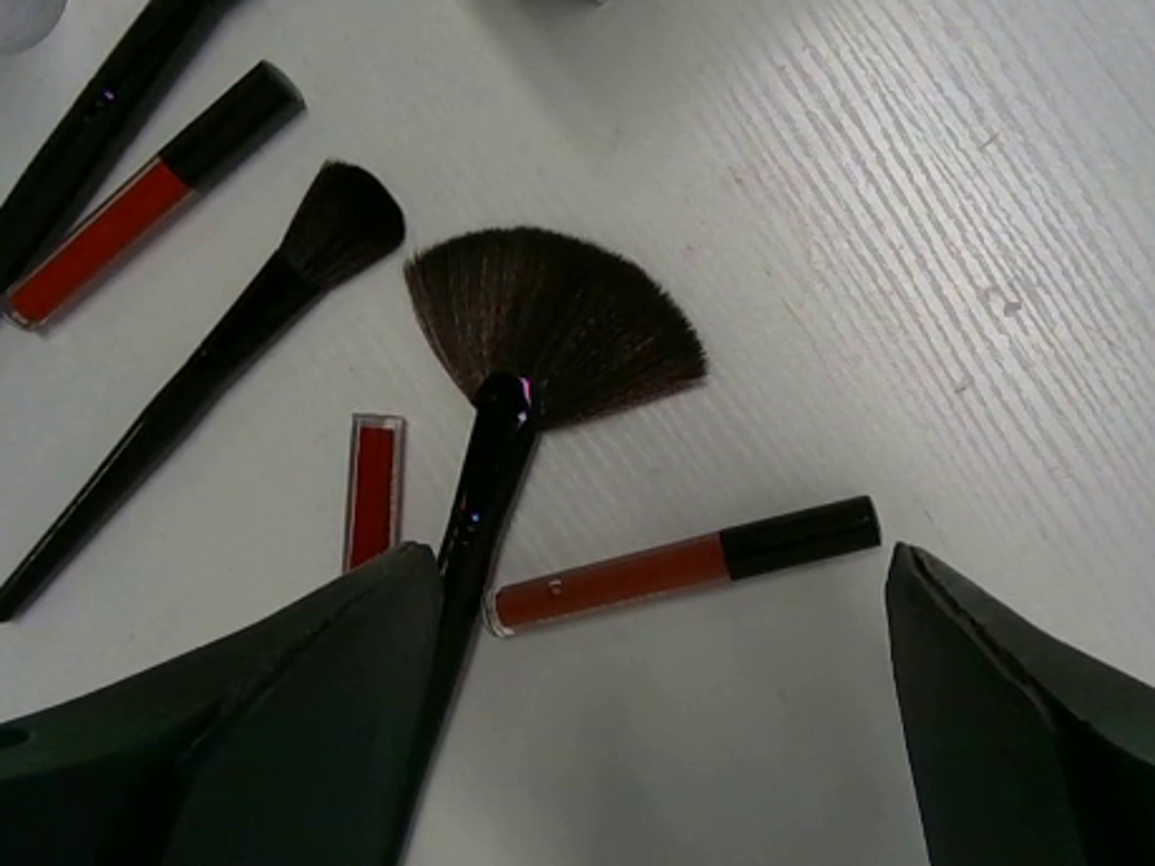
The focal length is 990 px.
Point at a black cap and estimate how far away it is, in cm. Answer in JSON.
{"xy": [834, 532], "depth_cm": 24.2}
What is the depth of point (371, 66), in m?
0.262
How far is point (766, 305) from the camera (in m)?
0.250
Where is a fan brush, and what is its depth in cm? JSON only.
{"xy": [554, 333], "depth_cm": 25.2}
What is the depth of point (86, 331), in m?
0.279
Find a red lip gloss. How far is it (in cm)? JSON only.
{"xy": [262, 104], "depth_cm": 25.8}
